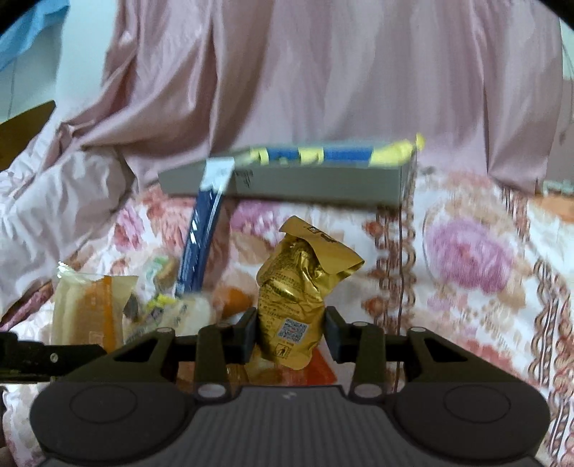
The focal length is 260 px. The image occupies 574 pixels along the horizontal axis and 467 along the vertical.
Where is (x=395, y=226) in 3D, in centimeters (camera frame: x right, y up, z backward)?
(10.1, 2.2, -24.2)

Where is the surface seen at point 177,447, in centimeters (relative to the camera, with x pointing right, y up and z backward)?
(-2.1, -3.6, -3.5)

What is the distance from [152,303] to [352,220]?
0.811 ft

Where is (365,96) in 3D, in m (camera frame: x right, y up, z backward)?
(0.146, 0.299, -0.446)

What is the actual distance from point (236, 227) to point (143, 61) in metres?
0.527

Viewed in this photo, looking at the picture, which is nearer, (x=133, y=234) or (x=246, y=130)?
(x=133, y=234)

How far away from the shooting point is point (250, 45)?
0.451 m

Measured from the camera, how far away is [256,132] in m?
0.572

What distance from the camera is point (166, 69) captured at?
446 millimetres

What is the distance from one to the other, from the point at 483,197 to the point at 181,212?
0.396 meters

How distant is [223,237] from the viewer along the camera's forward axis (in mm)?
317

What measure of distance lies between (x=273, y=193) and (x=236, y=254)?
90 mm

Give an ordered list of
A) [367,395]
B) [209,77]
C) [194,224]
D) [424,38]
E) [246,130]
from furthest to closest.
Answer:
1. [246,130]
2. [209,77]
3. [424,38]
4. [194,224]
5. [367,395]

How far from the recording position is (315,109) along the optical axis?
0.499 metres

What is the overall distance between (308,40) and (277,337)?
57.0cm

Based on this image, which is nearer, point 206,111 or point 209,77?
point 209,77

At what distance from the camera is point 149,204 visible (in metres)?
0.394

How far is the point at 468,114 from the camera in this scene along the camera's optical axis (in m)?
0.419

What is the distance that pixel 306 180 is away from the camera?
10.03 inches

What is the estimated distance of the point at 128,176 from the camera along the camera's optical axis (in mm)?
503

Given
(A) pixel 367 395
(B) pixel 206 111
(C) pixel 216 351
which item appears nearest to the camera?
(A) pixel 367 395

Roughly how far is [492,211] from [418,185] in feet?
0.324
